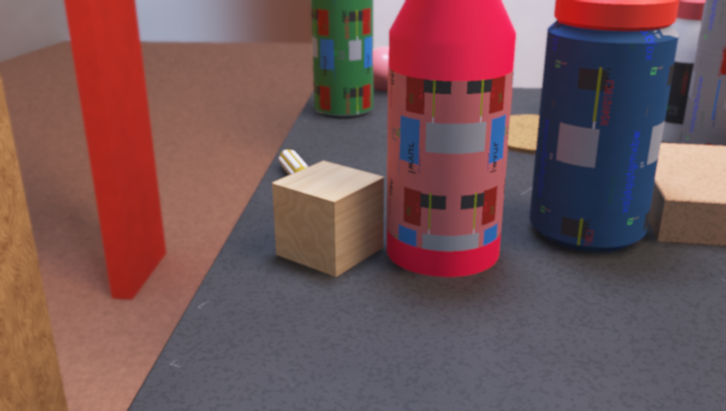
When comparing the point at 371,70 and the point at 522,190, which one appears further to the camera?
the point at 371,70

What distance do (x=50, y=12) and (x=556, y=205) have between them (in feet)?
17.321

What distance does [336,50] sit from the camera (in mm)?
612

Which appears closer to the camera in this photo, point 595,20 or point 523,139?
point 595,20

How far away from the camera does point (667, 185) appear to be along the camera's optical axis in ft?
1.386

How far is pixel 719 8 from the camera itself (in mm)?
487

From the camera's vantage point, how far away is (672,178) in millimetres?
432

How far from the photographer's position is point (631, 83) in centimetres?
36.1

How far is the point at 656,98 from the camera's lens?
369mm

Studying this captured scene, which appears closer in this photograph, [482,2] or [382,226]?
[482,2]

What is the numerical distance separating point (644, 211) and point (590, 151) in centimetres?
5.2

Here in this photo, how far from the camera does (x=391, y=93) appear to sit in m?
0.362

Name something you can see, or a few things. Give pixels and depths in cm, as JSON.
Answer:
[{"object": "jar", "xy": [602, 121], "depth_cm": 37.0}]

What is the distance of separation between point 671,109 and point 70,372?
1445 millimetres

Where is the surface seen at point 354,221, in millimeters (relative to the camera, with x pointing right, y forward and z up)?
(-4, 381, -8)

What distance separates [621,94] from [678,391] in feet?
0.484

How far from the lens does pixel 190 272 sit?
6.687ft

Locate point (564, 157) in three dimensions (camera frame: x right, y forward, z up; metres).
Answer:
(0.106, 0.387, 0.026)
